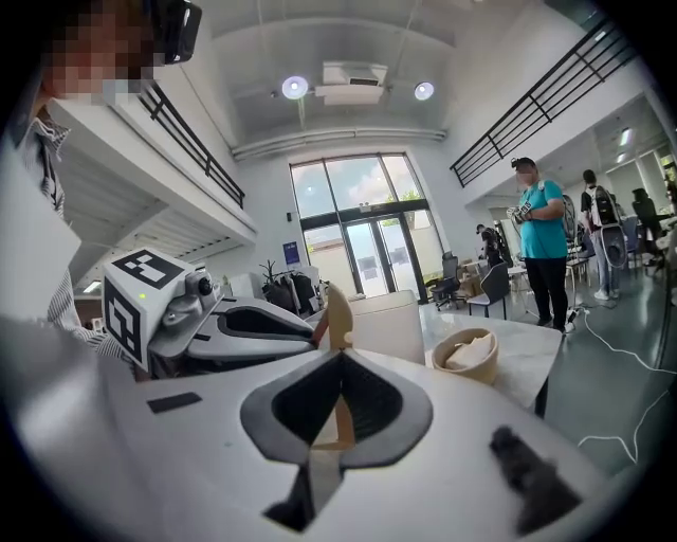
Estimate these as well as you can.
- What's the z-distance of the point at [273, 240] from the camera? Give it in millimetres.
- Somewhere near 3464 millimetres.
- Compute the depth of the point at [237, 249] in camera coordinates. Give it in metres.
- About 3.365 metres from the camera.
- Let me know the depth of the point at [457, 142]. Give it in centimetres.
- 347.4 centimetres or so.
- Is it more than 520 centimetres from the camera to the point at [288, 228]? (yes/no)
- No
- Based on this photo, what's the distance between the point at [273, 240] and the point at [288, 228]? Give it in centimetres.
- 45.0 centimetres
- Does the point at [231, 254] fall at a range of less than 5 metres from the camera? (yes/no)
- Yes
